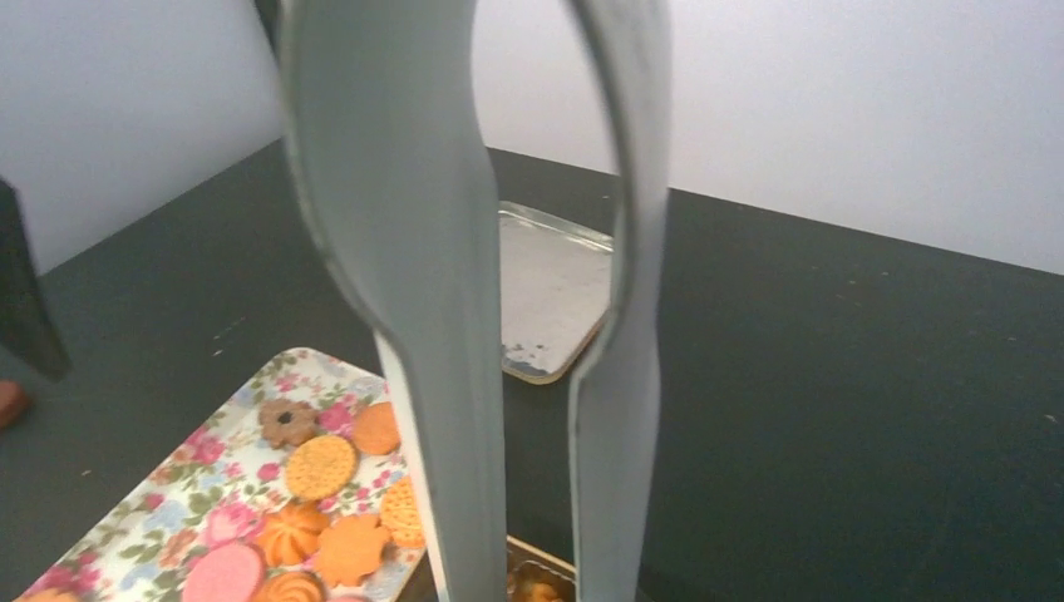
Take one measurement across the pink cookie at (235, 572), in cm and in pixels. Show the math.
Physical size: about 4.4 cm
Opposite edges: (190, 572), (262, 572)
Size in the image = 262 - 190 = 72 px
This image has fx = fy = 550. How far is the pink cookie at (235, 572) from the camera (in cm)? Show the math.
Distance from the camera = focal length * physical size / size in the image = 550 * 4.4 / 72 = 33.6 cm
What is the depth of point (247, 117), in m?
0.80
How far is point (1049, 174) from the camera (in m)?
0.44
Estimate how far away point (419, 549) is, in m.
0.33
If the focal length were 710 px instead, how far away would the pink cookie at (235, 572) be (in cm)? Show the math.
Distance from the camera = focal length * physical size / size in the image = 710 * 4.4 / 72 = 43.4 cm
